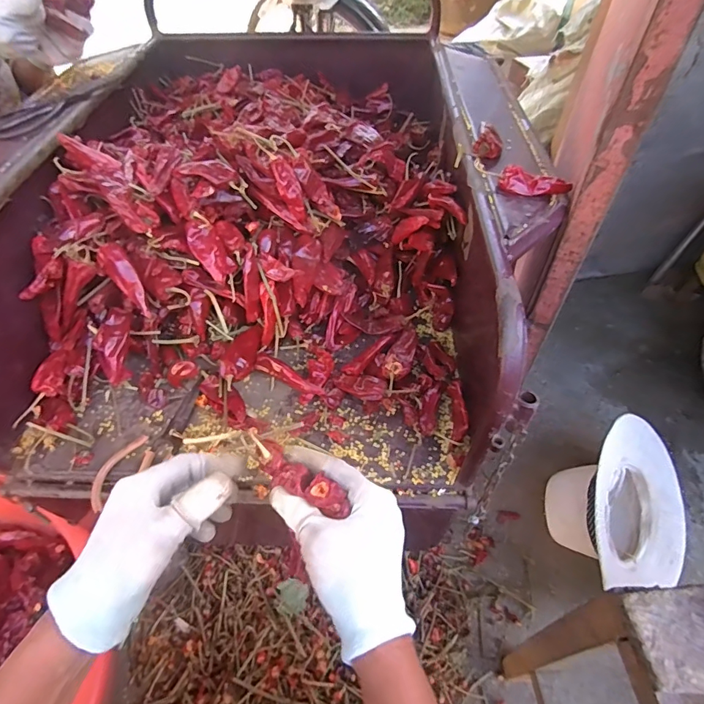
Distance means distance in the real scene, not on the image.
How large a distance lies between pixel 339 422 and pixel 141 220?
1.070 feet

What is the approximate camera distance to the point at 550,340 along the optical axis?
114.1 cm

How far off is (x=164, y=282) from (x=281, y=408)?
0.684ft

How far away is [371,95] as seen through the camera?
0.846 metres

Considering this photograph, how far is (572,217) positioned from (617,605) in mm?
351

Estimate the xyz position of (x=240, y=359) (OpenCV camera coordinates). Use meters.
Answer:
(-0.137, 0.009, 0.533)

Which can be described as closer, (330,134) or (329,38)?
(330,134)

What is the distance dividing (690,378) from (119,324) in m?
1.199

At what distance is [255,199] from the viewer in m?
0.565

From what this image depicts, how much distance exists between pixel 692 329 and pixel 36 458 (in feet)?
4.478

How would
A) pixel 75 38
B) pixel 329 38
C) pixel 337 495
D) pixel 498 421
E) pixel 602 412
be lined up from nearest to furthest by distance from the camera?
pixel 337 495 < pixel 498 421 < pixel 75 38 < pixel 329 38 < pixel 602 412

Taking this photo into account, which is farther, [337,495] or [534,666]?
[534,666]

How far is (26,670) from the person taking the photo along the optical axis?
25.9 centimetres

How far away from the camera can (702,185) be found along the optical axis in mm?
1073

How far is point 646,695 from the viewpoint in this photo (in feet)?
1.121

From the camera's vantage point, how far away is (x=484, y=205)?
42.5 cm

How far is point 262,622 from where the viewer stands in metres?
0.665

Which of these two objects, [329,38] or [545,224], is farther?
[329,38]

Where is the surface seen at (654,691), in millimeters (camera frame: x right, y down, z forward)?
(231, 259, 332)

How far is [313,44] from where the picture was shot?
825 mm

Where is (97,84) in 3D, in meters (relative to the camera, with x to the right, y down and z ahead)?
(-0.363, -0.382, 0.621)

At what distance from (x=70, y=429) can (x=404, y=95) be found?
0.807 m

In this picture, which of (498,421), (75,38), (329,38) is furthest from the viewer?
(329,38)
